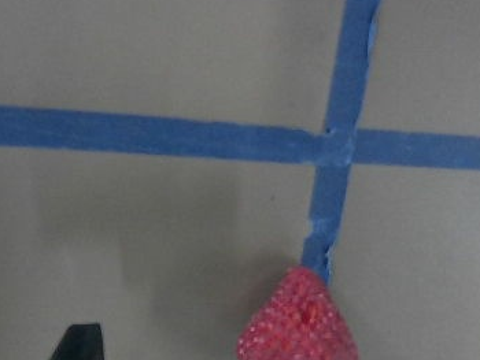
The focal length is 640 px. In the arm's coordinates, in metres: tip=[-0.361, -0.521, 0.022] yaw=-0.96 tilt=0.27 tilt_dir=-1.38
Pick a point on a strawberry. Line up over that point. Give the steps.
Strawberry: pixel (296, 348)
Spot straight below the gripper: (293, 339)
Offset right in the image ≈ 0.000 m
Offset up in the image ≈ -0.001 m
Image right, in the arm's axes = (cos(yaw), sin(yaw)) = (cos(-0.96), sin(-0.96)) = (0.574, -0.819)
Image up, in the arm's axes = (-sin(yaw), cos(yaw)) = (0.819, 0.574)
Move = offset right × image right + offset up × image up = 0.000 × (0.574, -0.819) + (-0.001) × (0.819, 0.574) = (-0.001, -0.001) m
Target = tip + move = (-0.361, -0.521) + (-0.001, -0.001) = (-0.362, -0.522) m
Distance to move = √((-0.001)² + (-0.001)²) = 0.001 m
Lined up before the move (within 0.02 m)? 0.001 < 0.02, so yes
